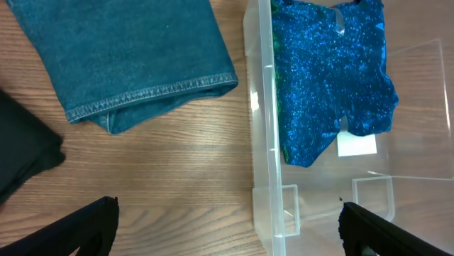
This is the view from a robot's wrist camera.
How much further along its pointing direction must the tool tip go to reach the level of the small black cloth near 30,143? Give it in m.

around 0.166 m

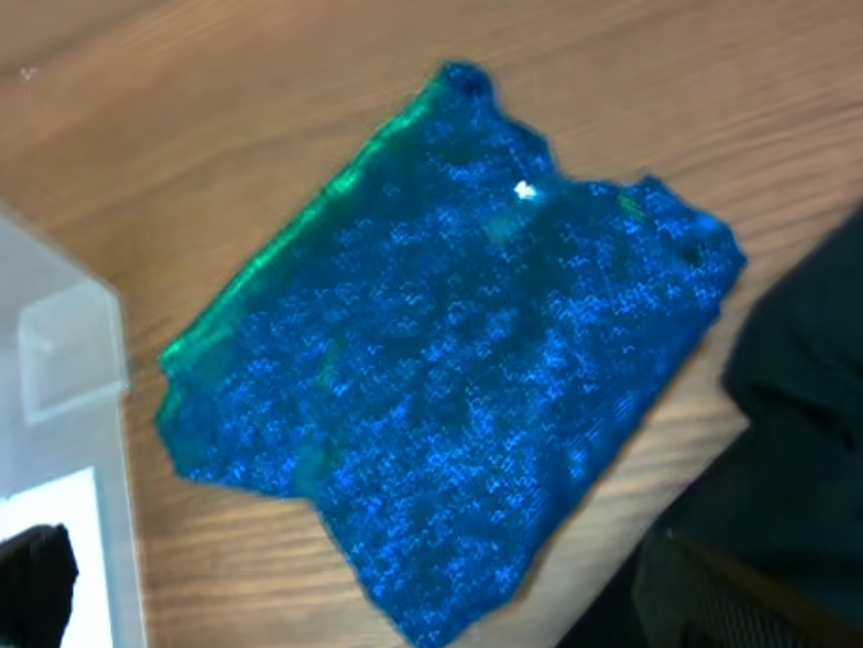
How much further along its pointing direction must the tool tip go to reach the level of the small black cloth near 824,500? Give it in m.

around 0.115 m

